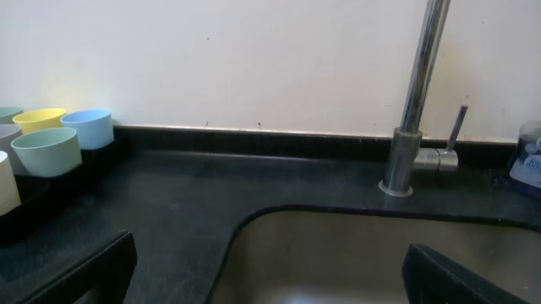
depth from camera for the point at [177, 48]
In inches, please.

about 18.7 in

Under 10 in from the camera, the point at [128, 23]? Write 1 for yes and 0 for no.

0

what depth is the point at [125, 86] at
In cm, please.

about 51.6 cm

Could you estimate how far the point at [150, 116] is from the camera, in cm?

about 53.7 cm

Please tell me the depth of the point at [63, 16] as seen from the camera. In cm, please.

about 47.4 cm

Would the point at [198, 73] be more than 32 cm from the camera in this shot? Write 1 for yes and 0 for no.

1

